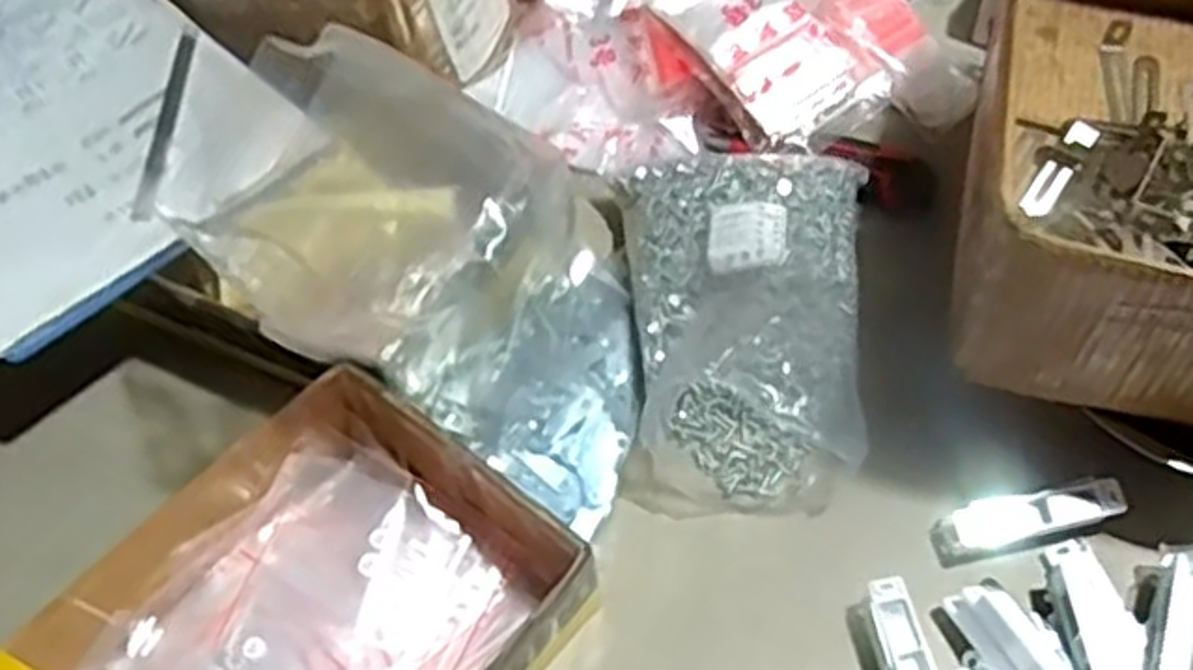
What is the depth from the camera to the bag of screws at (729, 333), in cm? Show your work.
Edge pixels: (743, 152), (743, 512)
True size across the line of sight ≈ 20.9 cm
Size in the image = 512 - 152 = 360 px
Focal length ≈ 1120 px
Distance from the camera = focal length × true size / size in the image = 1120 × 20.9 / 360 = 65.0 cm
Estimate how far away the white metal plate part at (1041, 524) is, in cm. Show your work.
Edge pixels: (931, 540), (1126, 500)
True size across the line of sight ≈ 11.1 cm
Size in the image = √((1126 - 931)² + (540 - 500)²) = 199 px
Distance from the camera = focal length × true size / size in the image = 1120 × 11.1 / 199 = 62.5 cm
